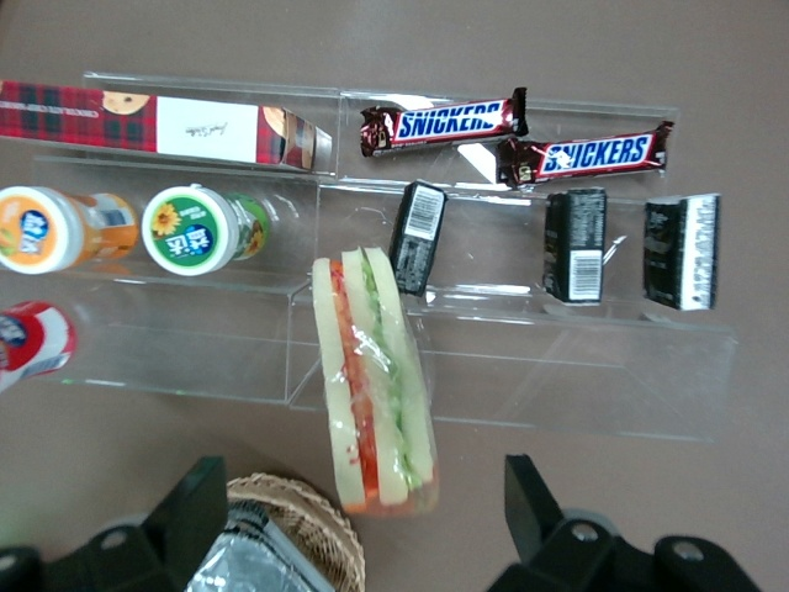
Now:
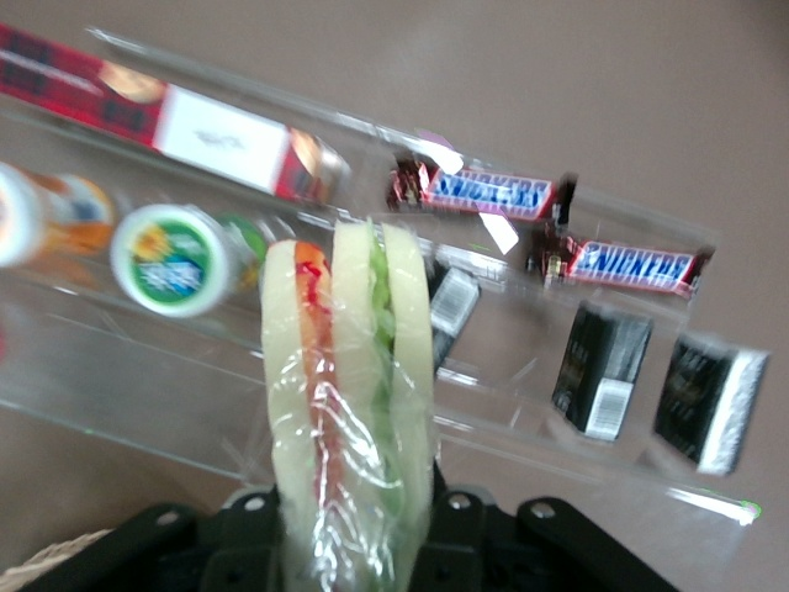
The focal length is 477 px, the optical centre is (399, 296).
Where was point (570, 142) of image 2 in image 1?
[518, 61]
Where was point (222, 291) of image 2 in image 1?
[231, 246]
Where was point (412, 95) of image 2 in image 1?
[366, 57]
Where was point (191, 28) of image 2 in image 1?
[165, 50]
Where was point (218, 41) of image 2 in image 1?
[190, 54]
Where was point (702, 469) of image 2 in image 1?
[684, 310]
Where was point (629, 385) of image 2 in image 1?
[598, 252]
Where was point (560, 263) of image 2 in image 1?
[530, 171]
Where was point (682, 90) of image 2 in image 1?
out of view
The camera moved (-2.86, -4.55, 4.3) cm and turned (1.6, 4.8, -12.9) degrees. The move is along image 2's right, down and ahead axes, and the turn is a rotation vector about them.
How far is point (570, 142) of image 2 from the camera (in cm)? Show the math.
In image 1: (518, 61)
Lens distortion: small
Corrected for the turn = (518, 61) rotated by (-1.6, -4.8, 12.9) degrees = (521, 109)
Shift in x = 521 − 570 = -49 px
Pixels from centre = 521 − 399 = 122 px
Depth = (focal length × move right − pixels from centre × move ahead) / shift = (477 × (-2.86) − 122 × 4.3) / (-49) = (-1364.22 − 524.6) / (-49) = -1888.82 / (-49) = 38.5 cm
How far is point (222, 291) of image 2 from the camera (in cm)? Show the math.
In image 1: (231, 246)
Lens distortion: small
Corrected for the turn = (231, 246) rotated by (-1.6, -4.8, 12.9) degrees = (200, 216)
Shift in y = 216 − 291 = -75 px
Pixels from centre = 216 − 296 = -80 px
Depth = (focal length × move down − pixels from centre × move ahead) / shift = (477 × (-4.55) − (-80) × 4.3) / (-75) = (-2170.35 − (-344)) / (-75) = -1826.35 / (-75) = 24.4 cm
